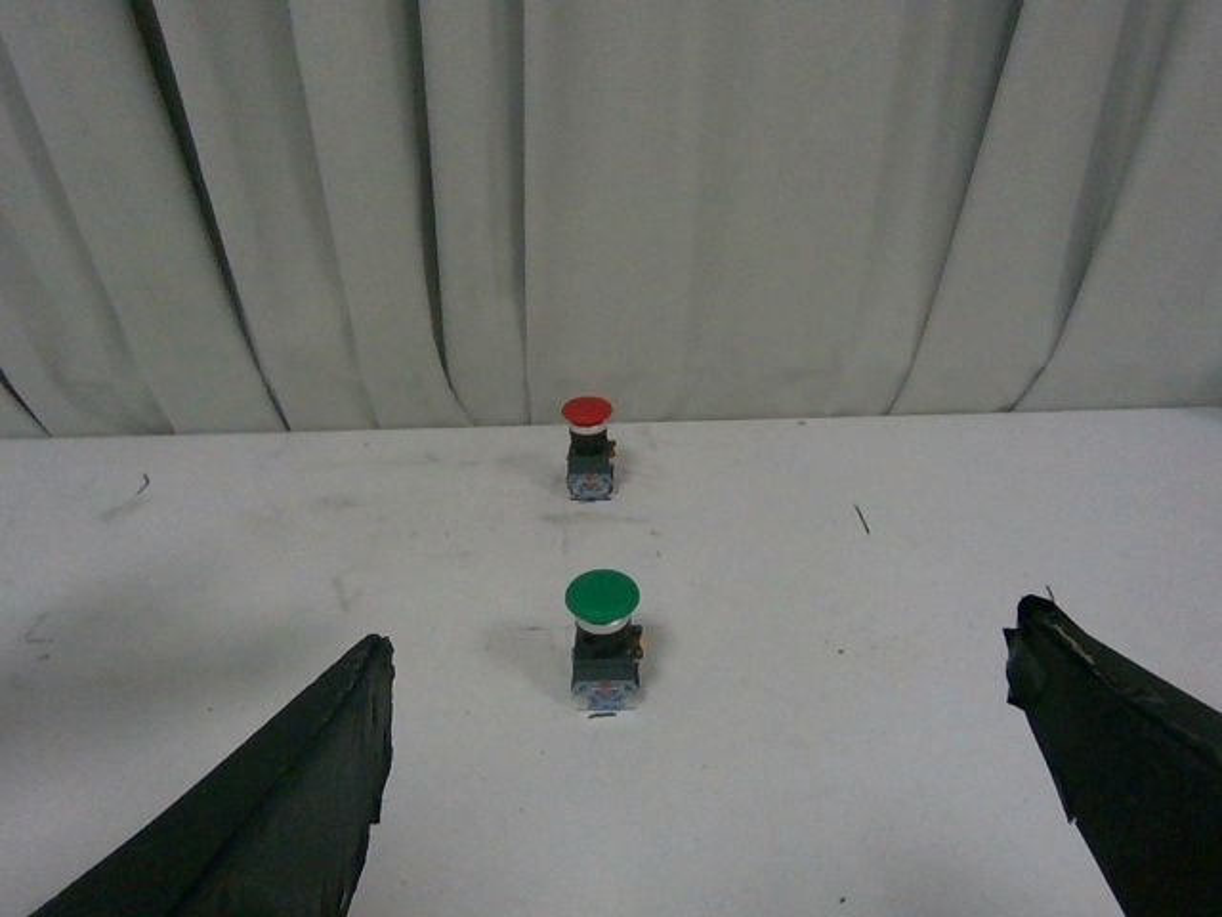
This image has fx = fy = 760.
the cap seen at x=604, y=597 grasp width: 0.037 m
